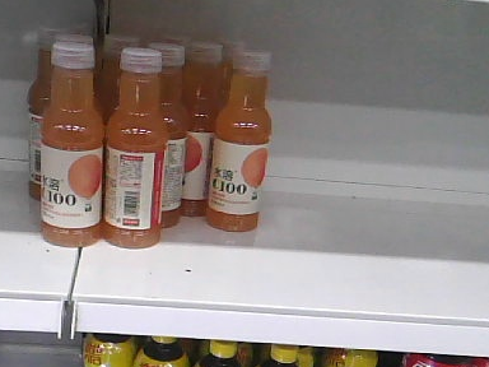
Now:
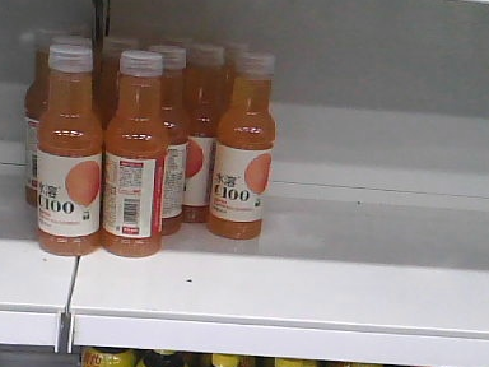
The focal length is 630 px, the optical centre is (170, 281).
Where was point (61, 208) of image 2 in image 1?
[64, 200]
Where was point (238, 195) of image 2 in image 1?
[236, 189]
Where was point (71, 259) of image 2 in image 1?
[74, 250]
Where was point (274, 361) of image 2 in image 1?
[270, 349]
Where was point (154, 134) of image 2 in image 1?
[154, 129]
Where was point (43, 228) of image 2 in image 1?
[46, 220]
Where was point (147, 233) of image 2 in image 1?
[147, 225]
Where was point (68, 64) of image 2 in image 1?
[70, 61]
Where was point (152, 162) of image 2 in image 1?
[151, 156]
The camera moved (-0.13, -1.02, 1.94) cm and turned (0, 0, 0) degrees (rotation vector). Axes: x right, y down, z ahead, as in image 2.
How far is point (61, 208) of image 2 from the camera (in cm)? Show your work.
Same point in image 1: (64, 200)
Lens distortion: small
Corrected for the turn = (64, 200) rotated by (0, 0, 0) degrees = (64, 200)
Disparity in y = 200 - 208 = -8 px, too small to triangulate
Estimated depth ≈ 61.8 cm
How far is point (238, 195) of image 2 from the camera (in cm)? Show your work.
Same point in image 1: (236, 189)
Lens distortion: small
Corrected for the turn = (236, 189) rotated by (0, 0, 0) degrees = (236, 189)
Disparity in y = 189 - 195 = -6 px, too small to triangulate
Estimated depth ≈ 69.9 cm
